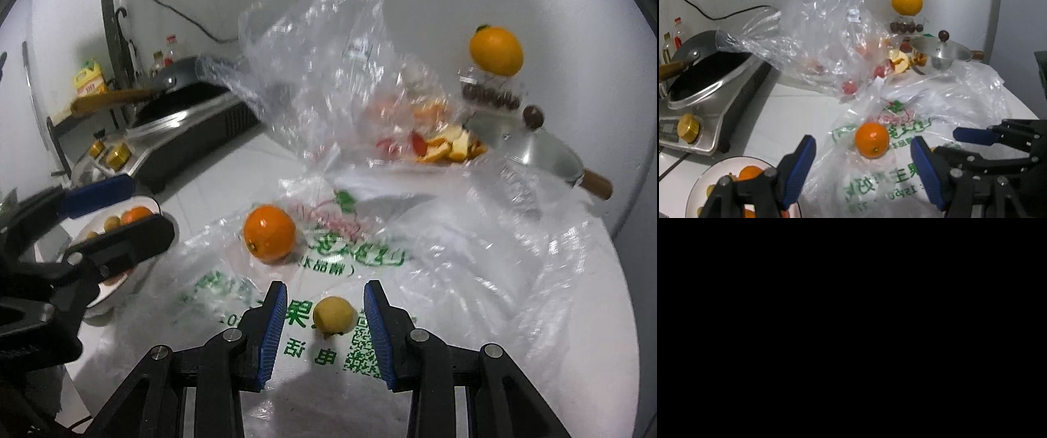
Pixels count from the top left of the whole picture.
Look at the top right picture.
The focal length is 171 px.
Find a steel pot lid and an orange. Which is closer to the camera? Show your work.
Steel pot lid: pixel (942, 51), depth ≈ 37.8 cm
Orange: pixel (872, 140), depth ≈ 20.0 cm
Comparison: 20.0 < 37.8
Closer: orange
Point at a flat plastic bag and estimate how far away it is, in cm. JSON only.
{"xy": [890, 183], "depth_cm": 18.4}
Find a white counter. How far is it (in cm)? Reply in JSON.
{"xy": [796, 110], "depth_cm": 30.5}
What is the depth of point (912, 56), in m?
0.406
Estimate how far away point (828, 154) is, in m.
0.215
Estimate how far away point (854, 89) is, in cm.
32.3
